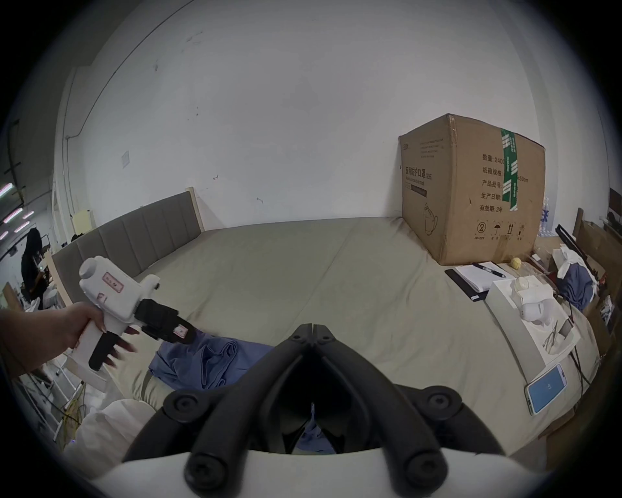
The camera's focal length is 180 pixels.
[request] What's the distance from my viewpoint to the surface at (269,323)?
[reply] approximately 41.0 cm
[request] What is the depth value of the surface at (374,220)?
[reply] approximately 102.4 cm
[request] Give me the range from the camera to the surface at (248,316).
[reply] approximately 43.6 cm
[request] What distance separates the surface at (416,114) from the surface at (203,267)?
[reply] approximately 139.6 cm
